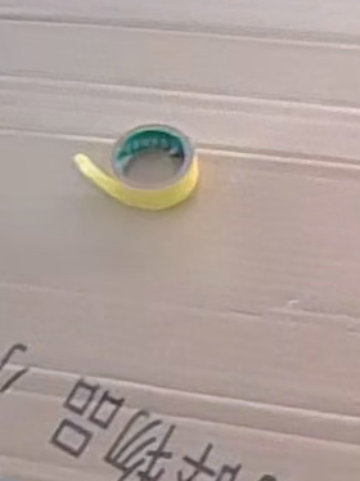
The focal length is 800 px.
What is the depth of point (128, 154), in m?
0.44
